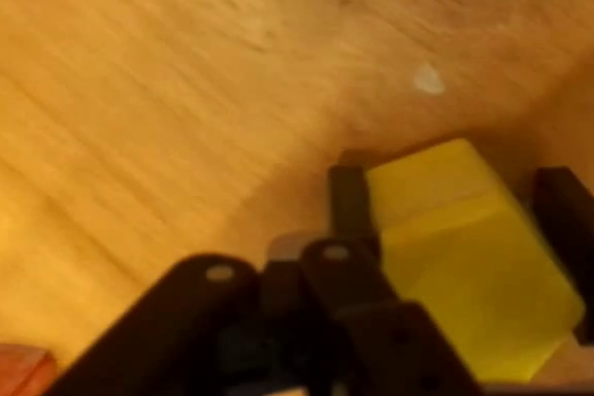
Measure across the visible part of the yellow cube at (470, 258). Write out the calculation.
Actual size ≈ 5.3 cm
Edges: (384, 163), (555, 351)
Size in pixels = √((555 - 384)² + (351 - 163)²) = 254 px
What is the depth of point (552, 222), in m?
0.161
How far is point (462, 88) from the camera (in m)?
0.172
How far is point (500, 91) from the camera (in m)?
0.171
